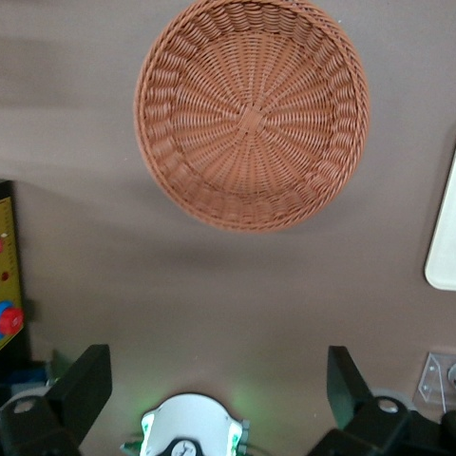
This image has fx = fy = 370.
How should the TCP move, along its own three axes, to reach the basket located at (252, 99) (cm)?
Right by 1.8 cm; up by 17.3 cm; forward by 35.6 cm.
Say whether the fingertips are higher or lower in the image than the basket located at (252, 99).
Lower.
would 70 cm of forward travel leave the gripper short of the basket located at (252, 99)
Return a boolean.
False
